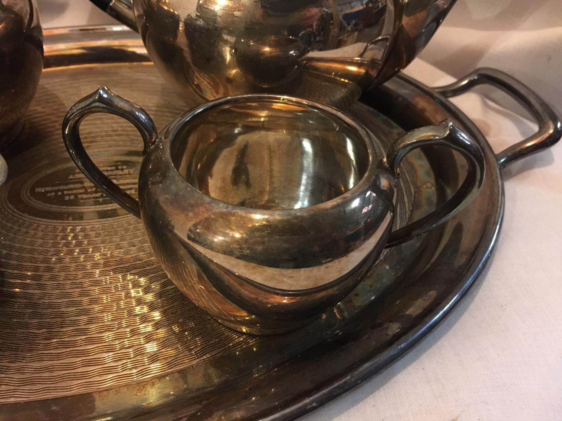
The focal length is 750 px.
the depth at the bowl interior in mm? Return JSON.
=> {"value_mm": 314}
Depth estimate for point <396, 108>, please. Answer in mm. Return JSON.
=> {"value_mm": 384}
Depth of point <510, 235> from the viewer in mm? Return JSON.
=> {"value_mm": 323}
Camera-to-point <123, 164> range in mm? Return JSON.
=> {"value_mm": 330}
